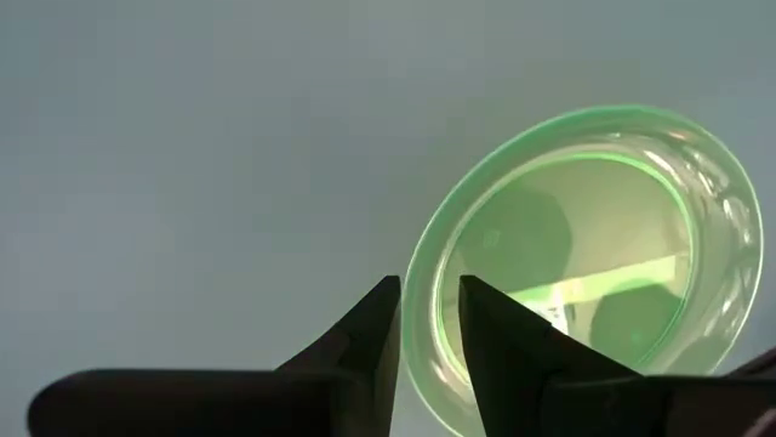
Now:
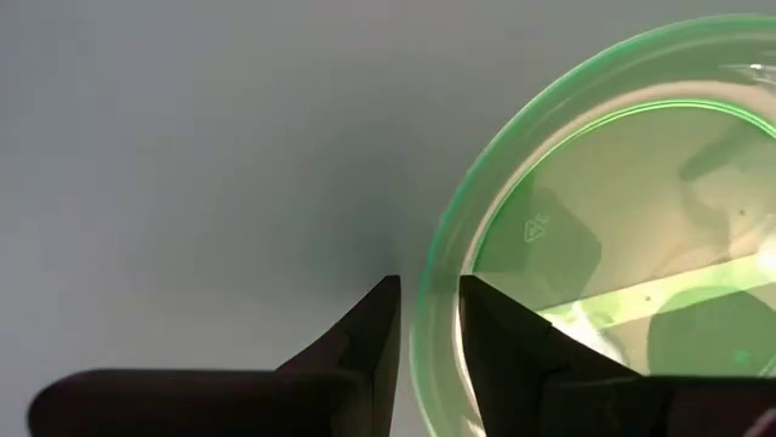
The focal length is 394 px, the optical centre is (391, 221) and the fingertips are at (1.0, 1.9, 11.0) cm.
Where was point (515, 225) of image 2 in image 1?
[476, 238]
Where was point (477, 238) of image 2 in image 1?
[448, 247]
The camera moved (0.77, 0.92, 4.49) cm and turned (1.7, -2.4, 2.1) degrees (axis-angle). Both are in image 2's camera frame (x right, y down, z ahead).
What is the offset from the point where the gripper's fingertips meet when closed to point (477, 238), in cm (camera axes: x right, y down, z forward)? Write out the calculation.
In image 1: (448, 247)
Lens distortion: small
Without the rotation = (448, 247) rotated by (-1.7, 2.4, -2.1) degrees = (466, 257)
Parallax in y = 257 - 238 = 19 px
Pixels from centre = 257 - 221 = 36 px
Depth = (focal length * move down - pixels from centre * move ahead) / parallax = (394 * 0.92 - 36 * 4.49) / 19 = (362.48 - 161.64) / 19 = 200.84 / 19 = 10.6 cm
Right of the camera = (x - centre x) * depth / focal length = (477 - 391) * 10.6 / 394 = 2.3 cm
Down from the camera = (y - centre y) * depth / focal length = (238 - 221) * 10.6 / 394 = 0.5 cm
From the fingertips = (right, down, depth) - fingertips = (2.3, 0.5, 10.6) - (1.0, 1.9, 11.0) = (1.3, -1.4, -0.4) cm
Between the fingers? maybe
